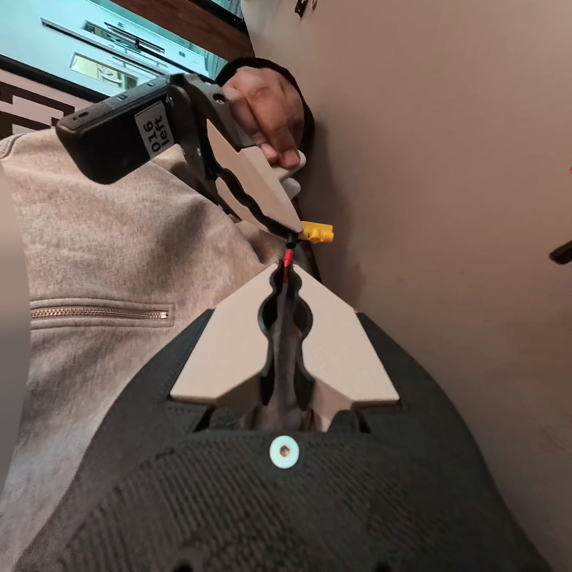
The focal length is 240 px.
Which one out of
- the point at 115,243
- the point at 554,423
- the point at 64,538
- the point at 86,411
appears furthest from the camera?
the point at 115,243

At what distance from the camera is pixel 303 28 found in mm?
274

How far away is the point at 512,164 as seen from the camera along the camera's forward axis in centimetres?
10.8

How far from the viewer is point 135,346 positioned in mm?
225

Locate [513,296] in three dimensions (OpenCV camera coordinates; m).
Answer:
(0.100, 0.005, 0.106)

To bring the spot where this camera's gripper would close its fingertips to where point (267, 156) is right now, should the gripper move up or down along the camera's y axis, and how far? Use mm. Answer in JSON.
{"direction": "up", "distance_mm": 78}

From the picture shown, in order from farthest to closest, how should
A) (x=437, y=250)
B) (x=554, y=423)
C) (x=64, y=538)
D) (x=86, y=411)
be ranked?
1. (x=86, y=411)
2. (x=437, y=250)
3. (x=554, y=423)
4. (x=64, y=538)

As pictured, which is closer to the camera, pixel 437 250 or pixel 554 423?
pixel 554 423

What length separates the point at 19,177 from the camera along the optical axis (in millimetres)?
235

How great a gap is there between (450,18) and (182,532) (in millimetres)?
240

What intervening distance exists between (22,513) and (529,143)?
1.141 feet

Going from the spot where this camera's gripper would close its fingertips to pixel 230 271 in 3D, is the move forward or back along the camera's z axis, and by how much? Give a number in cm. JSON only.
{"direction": "forward", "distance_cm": 10.5}

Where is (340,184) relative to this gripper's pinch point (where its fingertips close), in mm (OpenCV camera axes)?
(48, -73, 55)

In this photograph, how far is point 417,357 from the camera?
0.142 meters

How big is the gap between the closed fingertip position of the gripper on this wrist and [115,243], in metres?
0.197

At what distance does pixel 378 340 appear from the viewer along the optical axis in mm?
82

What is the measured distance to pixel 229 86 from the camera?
18.3 centimetres

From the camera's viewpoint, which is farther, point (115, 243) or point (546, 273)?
point (115, 243)

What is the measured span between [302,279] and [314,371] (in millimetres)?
53

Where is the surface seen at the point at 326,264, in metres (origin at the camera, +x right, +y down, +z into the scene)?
(0.037, -0.019, 0.219)

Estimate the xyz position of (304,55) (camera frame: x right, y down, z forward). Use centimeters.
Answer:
(2.1, -26.1, 27.1)

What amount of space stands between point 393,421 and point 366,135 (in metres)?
0.198

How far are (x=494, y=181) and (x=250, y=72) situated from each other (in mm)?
182

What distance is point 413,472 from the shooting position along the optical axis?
4.7cm

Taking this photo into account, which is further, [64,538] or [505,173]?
[505,173]

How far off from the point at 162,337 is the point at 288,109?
232 millimetres

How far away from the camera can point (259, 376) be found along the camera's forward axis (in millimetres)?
69
